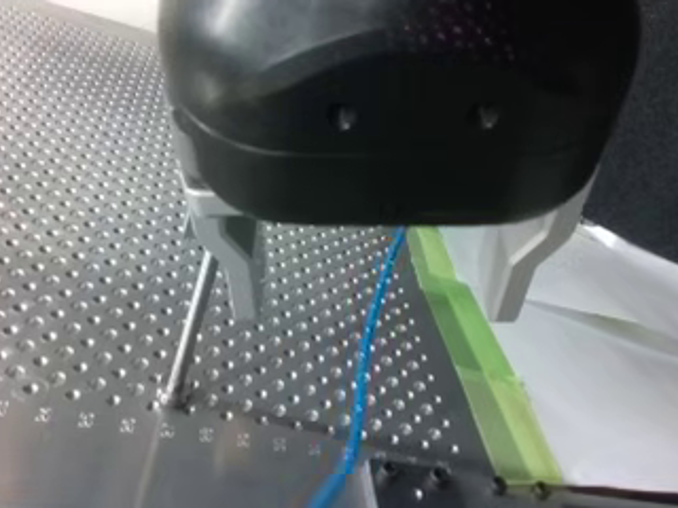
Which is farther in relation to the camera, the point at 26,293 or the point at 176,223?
the point at 176,223

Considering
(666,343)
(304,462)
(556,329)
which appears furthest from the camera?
(666,343)

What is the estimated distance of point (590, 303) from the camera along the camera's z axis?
63.0 cm

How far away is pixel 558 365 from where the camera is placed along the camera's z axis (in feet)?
1.678

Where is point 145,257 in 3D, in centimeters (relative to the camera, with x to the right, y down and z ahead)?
(-13.4, 0.2, 44.2)

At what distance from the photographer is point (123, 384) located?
0.343 metres

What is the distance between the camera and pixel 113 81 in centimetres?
67.8

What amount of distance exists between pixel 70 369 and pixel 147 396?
4.3cm

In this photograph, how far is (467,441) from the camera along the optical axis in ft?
1.308

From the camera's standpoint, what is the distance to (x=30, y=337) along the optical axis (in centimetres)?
34.9

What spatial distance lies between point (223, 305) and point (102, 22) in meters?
0.561

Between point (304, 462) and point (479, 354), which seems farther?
point (479, 354)

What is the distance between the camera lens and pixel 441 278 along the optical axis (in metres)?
0.562

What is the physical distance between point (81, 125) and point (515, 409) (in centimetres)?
43.4

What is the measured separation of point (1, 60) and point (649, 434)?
66.1 centimetres

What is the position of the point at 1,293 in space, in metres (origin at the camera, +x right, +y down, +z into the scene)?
(-0.196, 0.023, 0.371)

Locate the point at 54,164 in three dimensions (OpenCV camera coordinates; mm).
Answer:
(-223, -70, 504)

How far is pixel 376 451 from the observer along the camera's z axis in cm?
36.5

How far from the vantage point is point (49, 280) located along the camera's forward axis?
15.56 inches

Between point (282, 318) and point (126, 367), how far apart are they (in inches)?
4.61

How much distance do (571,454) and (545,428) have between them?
0.022 metres

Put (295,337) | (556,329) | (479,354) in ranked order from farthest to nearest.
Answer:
1. (556,329)
2. (479,354)
3. (295,337)
